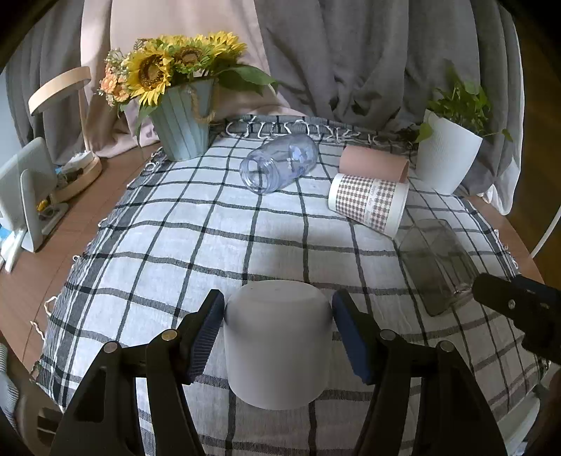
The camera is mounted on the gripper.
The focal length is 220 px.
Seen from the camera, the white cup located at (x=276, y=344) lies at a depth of 9.3 centimeters.
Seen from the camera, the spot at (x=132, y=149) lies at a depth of 48.8 centimeters.
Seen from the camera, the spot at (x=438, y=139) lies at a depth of 28.9 centimeters.
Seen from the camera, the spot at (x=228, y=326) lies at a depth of 10.6 centimeters.
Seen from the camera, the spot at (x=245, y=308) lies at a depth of 10.2 centimeters.
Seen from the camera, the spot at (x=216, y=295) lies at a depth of 10.8 centimeters.
